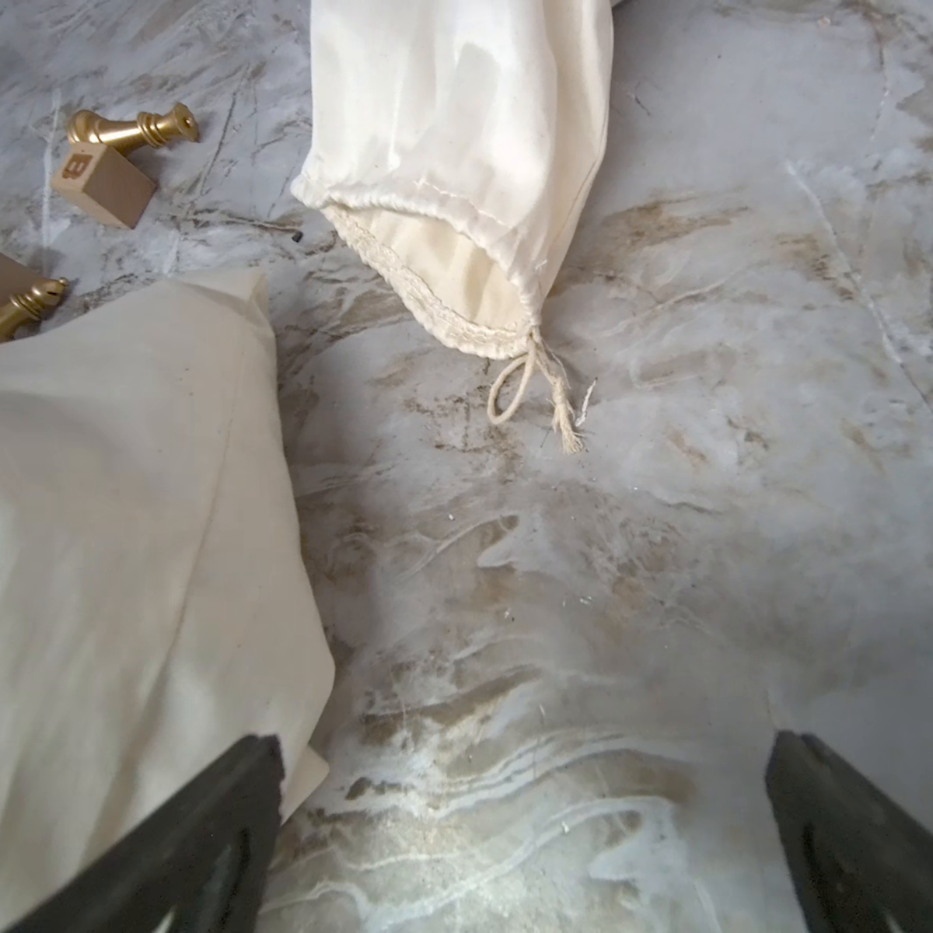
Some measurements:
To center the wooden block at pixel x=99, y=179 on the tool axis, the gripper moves 9.4 inches to the left and 3.5 inches up.
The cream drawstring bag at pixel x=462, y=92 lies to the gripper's left.
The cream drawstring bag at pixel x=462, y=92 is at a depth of 7.3 inches.
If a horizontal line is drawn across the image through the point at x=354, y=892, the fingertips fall above it.
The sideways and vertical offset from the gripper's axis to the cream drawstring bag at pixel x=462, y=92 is 1.0 inches to the left and 4.5 inches up.
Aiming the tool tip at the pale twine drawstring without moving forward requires 0.1 inches to the right and 1.3 inches up.
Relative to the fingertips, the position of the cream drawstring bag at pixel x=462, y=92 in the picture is higher.
